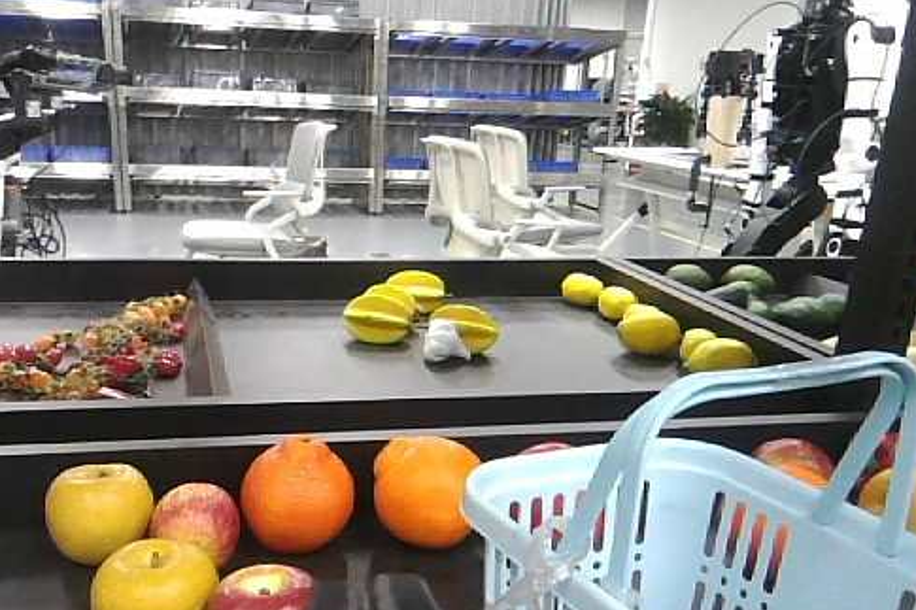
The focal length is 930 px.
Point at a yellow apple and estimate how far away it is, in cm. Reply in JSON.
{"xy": [97, 503], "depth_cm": 71.1}
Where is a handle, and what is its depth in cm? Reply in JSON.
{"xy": [903, 399], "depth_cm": 47.5}
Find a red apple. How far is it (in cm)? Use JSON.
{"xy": [257, 607], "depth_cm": 56.8}
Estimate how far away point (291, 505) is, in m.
0.736
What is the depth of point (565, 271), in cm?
168.9
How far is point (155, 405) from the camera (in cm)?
88.6
